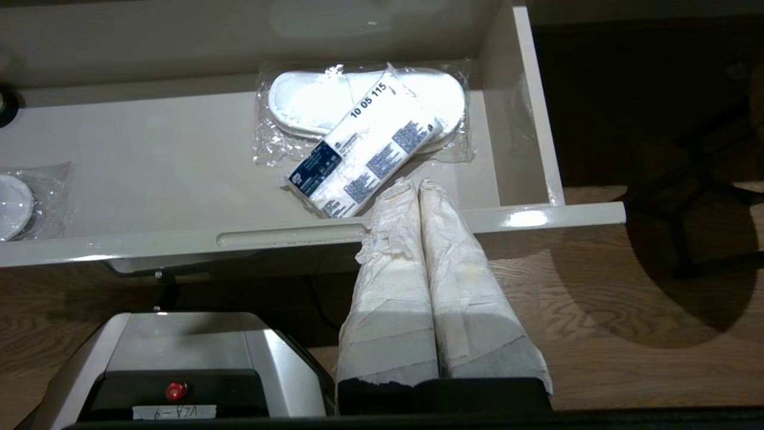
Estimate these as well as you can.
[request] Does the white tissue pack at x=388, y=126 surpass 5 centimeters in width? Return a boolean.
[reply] true
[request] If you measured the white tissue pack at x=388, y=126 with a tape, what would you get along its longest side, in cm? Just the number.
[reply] 19.0
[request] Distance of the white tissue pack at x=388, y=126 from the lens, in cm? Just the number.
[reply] 48.6
